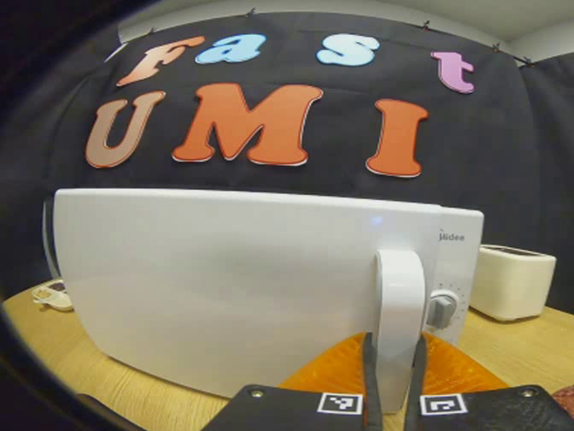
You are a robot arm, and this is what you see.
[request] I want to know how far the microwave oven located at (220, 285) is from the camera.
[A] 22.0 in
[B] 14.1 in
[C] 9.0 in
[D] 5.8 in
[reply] [D]
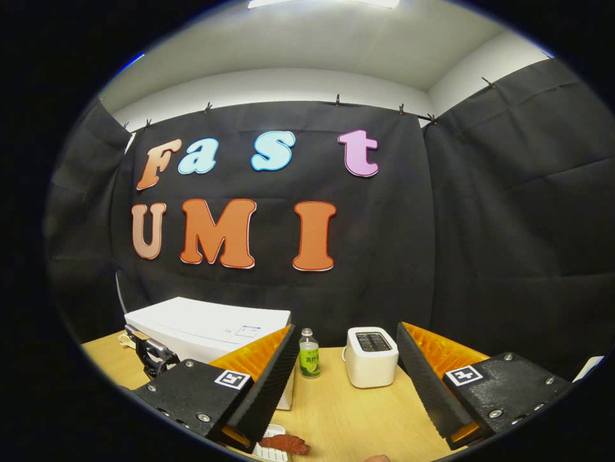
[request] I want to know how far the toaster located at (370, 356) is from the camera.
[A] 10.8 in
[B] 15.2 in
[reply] [B]
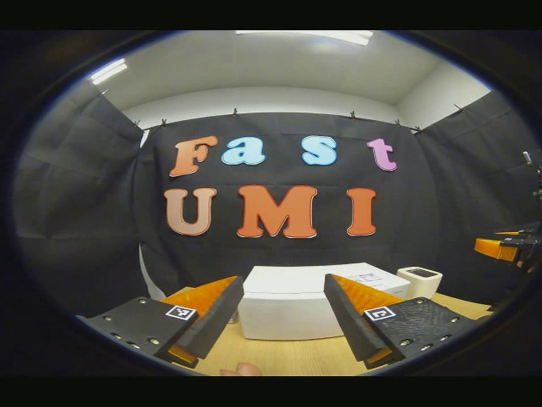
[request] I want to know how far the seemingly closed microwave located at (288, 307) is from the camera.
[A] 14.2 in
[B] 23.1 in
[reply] [A]
